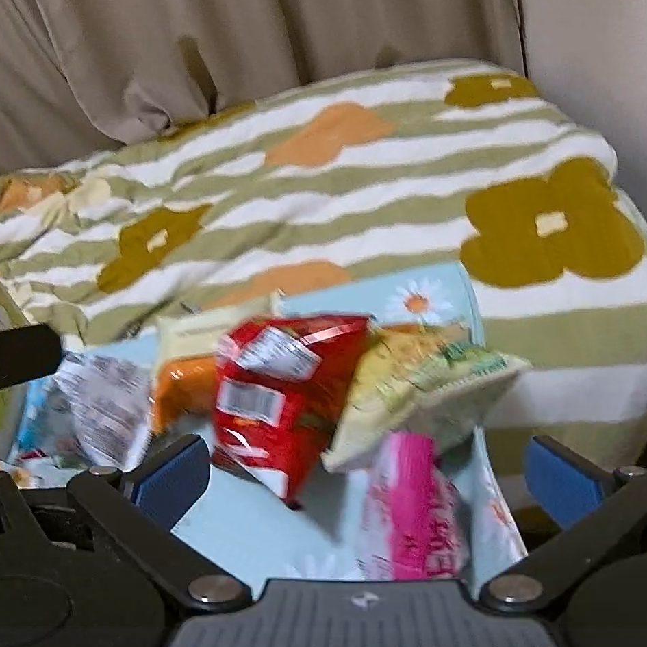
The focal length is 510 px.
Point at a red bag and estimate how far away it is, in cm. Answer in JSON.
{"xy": [285, 372], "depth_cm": 27.4}
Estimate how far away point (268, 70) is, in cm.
128.1
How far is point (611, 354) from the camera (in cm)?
54.9
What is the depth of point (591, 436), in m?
0.561
